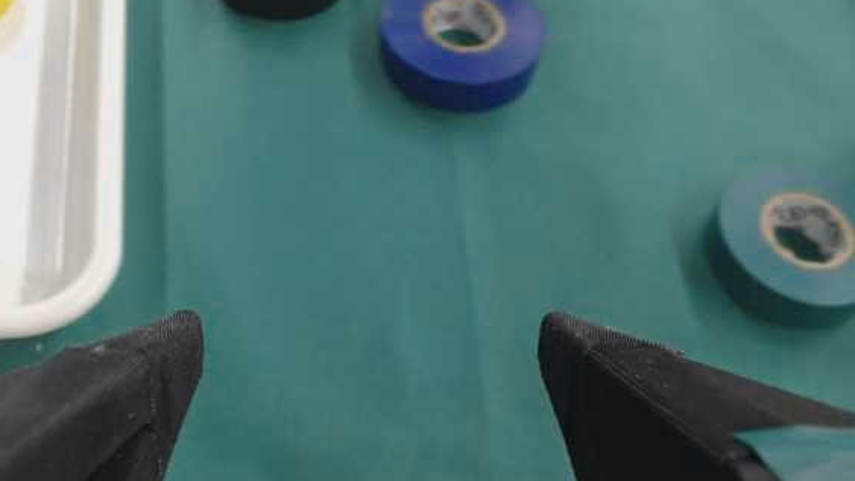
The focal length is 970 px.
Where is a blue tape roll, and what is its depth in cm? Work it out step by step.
Position in the image: (465, 35)
Opposite edges: (383, 38), (545, 38)
Size in pixels = 545 - 383 = 162 px
Real size ≈ 7.3 cm
Distance = focal length · real size / size in pixels = 970 · 7.3 / 162 = 43.7 cm
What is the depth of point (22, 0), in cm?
44.8
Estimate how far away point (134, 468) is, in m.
0.139
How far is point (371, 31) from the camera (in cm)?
45.5
